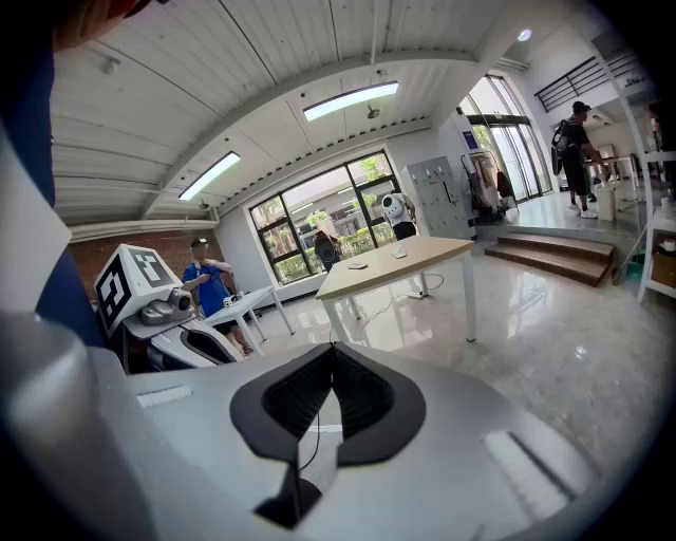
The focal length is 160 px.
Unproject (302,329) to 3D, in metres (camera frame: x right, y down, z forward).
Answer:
(-0.463, 0.853, 2.044)

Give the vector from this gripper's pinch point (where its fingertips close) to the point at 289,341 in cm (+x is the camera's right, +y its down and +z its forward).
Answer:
(-57.5, 88.8, 172.1)

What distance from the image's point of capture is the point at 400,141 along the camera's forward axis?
256.7cm

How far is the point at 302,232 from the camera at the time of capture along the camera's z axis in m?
3.46

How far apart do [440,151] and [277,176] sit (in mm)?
3367

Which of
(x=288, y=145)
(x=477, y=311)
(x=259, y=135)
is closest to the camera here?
(x=477, y=311)

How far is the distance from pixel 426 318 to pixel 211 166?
2.90 metres

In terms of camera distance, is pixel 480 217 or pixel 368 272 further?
pixel 480 217

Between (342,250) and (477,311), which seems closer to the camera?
(477,311)

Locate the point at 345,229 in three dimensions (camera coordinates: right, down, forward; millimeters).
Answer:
(195, -783, 3389)

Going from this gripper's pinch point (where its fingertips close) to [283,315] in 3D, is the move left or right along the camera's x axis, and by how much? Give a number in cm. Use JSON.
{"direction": "left", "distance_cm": 67.7}

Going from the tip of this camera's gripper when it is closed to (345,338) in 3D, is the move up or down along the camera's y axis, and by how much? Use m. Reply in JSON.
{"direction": "down", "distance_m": 0.388}

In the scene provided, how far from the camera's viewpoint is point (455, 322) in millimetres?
1102

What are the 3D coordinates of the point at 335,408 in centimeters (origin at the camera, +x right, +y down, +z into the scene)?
(-1.0, 92.6, 83.4)

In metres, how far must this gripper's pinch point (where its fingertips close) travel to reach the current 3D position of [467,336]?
1.28

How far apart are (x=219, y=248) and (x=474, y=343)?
15.292 ft

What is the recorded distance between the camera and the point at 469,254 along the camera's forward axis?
0.76 meters

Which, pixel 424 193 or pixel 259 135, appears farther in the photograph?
pixel 424 193

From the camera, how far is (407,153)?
8.555 ft

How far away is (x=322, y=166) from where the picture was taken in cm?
283.2

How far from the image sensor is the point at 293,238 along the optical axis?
347.6cm

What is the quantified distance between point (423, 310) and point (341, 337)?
1016 millimetres

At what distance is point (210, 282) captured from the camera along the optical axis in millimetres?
1498

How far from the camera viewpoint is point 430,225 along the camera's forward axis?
2504 mm

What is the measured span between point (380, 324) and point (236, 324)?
5.641 feet

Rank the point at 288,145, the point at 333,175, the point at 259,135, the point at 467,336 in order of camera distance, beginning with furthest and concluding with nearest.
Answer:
the point at 333,175, the point at 288,145, the point at 259,135, the point at 467,336

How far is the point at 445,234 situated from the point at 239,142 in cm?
354.0
